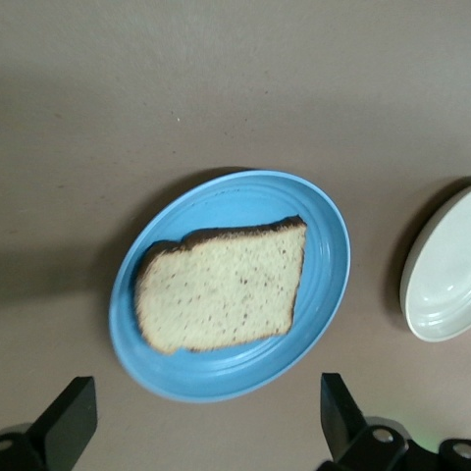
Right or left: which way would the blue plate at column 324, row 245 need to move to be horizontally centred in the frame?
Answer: Left.
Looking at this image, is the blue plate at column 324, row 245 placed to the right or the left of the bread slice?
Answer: Right.
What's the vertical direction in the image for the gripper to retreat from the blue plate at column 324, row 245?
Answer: Down.
